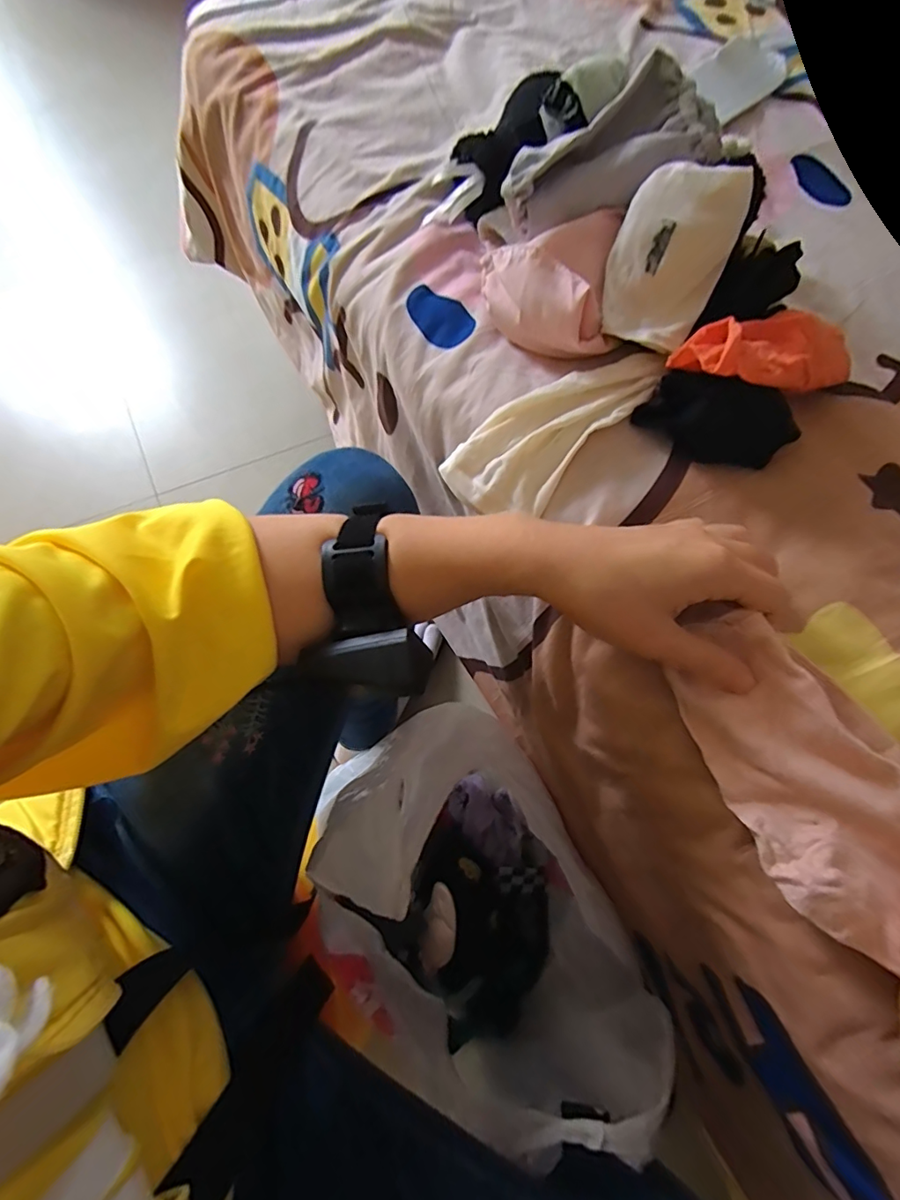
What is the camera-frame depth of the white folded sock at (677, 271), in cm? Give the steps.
Opposite edges: (728, 164), (649, 350)
Real span across the line of sight ≈ 12.8 cm
Span in pixels = sqrt((728 - 649)^2 + (350 - 164)^2) = 202 px
Focal length ≈ 510 px
Distance from the camera = focal length * real span / span in pixels = 510 * 12.8 / 202 = 32.3 cm
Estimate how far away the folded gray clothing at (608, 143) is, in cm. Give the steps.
Opposite edges: (517, 234), (700, 96)
Real span across the line of sight ≈ 15.1 cm
Span in pixels = sqrt((700 - 517)^2 + (234 - 96)^2) = 229 px
Distance from the camera = focal length * real span / span in pixels = 510 * 15.1 / 229 = 33.6 cm
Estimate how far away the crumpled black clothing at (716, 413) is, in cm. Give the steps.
Opposite edges: (635, 408), (801, 434)
Real span across the line of sight ≈ 10.5 cm
Span in pixels = sqrt((801 - 635)^2 + (434 - 408)^2) = 168 px
Distance from the camera = focal length * real span / span in pixels = 510 * 10.5 / 168 = 31.9 cm
